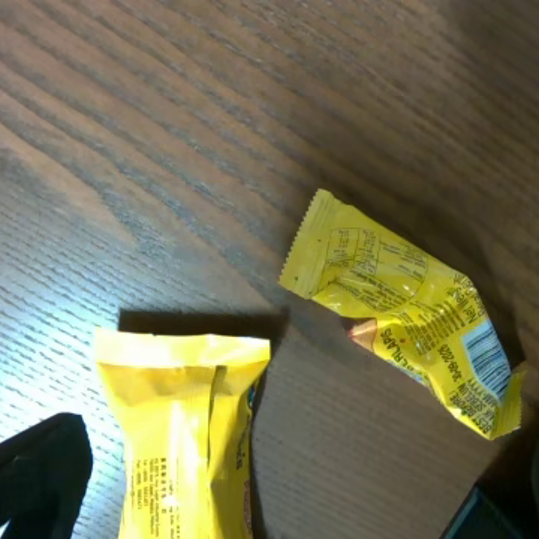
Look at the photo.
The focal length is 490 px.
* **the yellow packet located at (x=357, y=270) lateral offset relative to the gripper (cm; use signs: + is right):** 1.7
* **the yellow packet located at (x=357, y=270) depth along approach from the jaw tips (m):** 0.076
